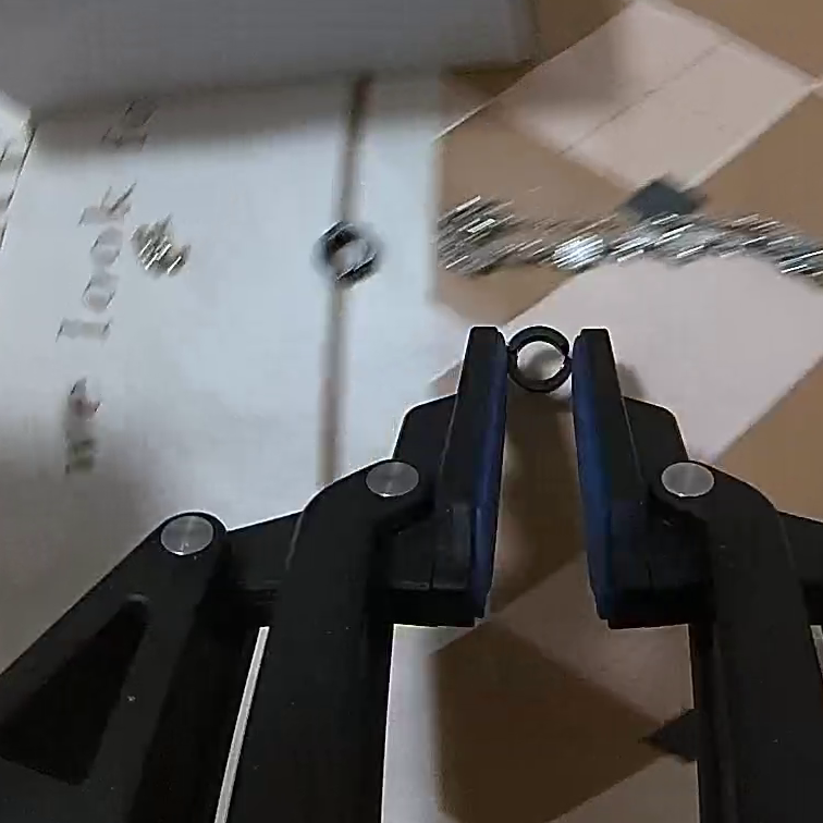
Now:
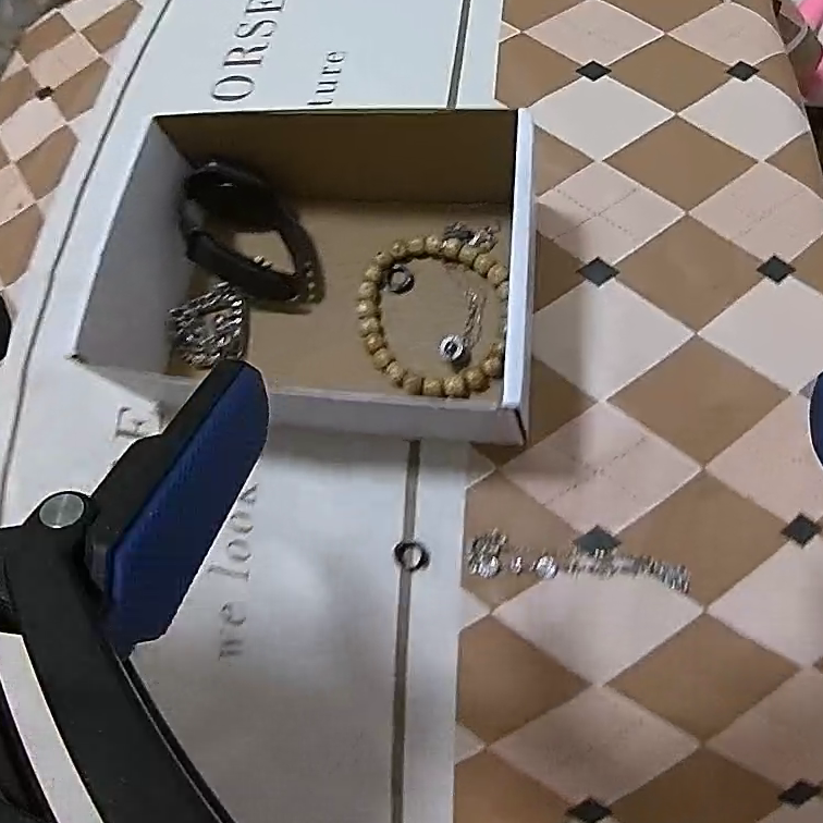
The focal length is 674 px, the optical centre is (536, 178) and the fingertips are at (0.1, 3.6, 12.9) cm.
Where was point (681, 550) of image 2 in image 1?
[804, 212]
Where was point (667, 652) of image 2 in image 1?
[808, 399]
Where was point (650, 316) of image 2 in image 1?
out of view
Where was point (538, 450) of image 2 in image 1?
[552, 68]
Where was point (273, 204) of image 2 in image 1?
out of view
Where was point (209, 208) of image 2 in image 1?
out of view
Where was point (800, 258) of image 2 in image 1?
out of view
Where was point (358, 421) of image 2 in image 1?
[263, 11]
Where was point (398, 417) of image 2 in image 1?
out of view
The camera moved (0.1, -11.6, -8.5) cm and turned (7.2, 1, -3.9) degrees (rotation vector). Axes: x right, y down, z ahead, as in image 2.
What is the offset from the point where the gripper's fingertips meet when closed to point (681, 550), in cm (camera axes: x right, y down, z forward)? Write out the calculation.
Match in image 1: (804, 212)
Lens distortion: too large to triangulate
Estimated depth ~ 23.1 cm
Right of the camera ~ 5.7 cm
Down from the camera ~ 14.6 cm
From the fingertips = (right, down, depth) - fingertips = (5.7, 14.6, 23.1) - (0.1, 3.6, 12.9) = (5.6, 11.0, 10.2) cm
Between the fingers? no
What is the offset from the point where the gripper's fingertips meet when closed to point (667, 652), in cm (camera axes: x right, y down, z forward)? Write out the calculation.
Match in image 1: (808, 399)
Lens distortion: too large to triangulate
Estimated depth ~ 20.8 cm
Right of the camera ~ 5.0 cm
Down from the camera ~ 18.2 cm
From the fingertips = (right, down, depth) - fingertips = (5.0, 18.2, 20.8) - (0.1, 3.6, 12.9) = (4.9, 14.6, 7.9) cm
Between the fingers? no
